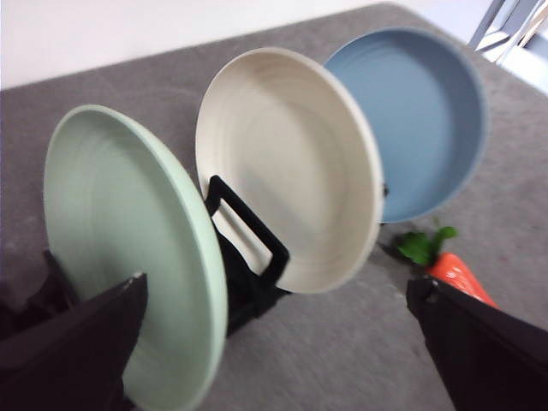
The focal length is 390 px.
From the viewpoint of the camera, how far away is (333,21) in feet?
2.642

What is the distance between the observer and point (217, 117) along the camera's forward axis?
0.361m

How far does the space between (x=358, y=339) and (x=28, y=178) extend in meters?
0.431

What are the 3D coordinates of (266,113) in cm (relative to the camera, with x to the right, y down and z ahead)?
(-1.2, -8.0, 33.7)

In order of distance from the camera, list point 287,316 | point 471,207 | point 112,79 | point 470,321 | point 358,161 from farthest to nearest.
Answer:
point 112,79, point 471,207, point 287,316, point 358,161, point 470,321

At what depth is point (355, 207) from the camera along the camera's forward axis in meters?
0.282

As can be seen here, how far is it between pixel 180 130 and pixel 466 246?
38.4cm

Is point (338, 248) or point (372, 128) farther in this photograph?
point (372, 128)

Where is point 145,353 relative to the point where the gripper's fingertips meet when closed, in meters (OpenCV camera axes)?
(-0.028, 0.004, -0.051)

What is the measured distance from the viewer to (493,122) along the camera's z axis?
66.2cm

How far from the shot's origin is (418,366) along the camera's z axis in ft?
0.224

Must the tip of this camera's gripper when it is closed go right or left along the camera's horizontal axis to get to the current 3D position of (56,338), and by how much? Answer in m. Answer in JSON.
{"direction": "left", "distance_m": 0.041}

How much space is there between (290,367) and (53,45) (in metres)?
0.492

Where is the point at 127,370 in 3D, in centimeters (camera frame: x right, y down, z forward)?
(-2.4, 2.6, 6.2)

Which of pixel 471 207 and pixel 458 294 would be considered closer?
pixel 458 294

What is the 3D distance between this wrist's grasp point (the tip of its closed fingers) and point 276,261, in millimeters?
201

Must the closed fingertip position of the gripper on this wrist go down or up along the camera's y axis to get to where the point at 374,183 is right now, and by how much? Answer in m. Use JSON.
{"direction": "up", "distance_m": 0.042}

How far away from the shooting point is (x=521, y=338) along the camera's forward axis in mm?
73

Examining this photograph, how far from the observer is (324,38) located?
747mm

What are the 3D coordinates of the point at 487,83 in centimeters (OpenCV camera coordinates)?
(39.6, -23.4, 74.7)

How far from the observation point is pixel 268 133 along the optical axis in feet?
1.125

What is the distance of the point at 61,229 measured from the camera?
0.997 feet

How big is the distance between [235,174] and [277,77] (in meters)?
0.107

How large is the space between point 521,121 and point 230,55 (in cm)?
51.3

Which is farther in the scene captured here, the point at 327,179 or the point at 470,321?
the point at 327,179

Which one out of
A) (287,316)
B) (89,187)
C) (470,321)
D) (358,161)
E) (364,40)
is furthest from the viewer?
(364,40)

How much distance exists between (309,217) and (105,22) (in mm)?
420
